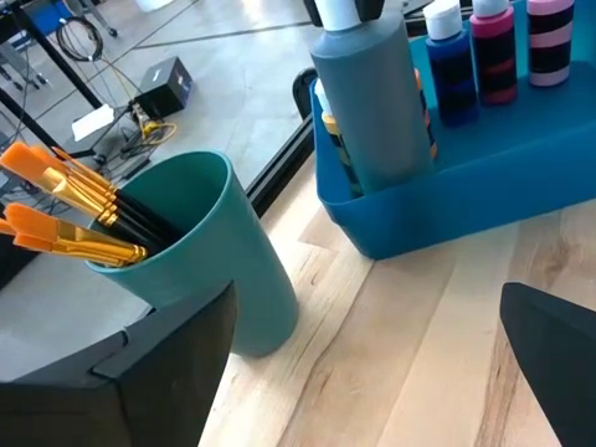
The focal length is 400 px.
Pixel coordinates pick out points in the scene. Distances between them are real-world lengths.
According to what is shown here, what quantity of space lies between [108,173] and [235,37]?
172.5 cm

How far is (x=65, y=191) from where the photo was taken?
0.218 metres

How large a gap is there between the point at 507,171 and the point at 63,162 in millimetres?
244

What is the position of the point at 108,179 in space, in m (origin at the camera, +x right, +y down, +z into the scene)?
(-1.176, -0.274, 2.623)

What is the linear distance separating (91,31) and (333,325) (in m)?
3.128

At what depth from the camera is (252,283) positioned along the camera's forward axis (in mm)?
226

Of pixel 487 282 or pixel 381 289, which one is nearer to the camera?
pixel 487 282

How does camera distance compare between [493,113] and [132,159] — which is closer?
[493,113]

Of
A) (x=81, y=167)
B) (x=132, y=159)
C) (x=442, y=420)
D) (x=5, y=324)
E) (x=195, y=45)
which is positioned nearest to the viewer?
(x=442, y=420)

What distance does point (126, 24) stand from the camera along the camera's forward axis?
17.808 ft

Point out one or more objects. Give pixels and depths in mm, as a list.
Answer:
- blue tray [579, 162]: 221 mm
- tall grey-blue paint bottle [368, 106]: 206 mm

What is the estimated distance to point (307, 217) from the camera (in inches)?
13.73

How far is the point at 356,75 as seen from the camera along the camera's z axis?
0.637 ft

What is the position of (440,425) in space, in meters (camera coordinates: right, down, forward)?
(0.073, 0.103, 0.198)

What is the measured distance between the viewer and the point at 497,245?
253 millimetres

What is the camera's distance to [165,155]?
8.334ft

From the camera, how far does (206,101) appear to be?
2.891 metres

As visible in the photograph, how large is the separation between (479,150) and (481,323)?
158 mm
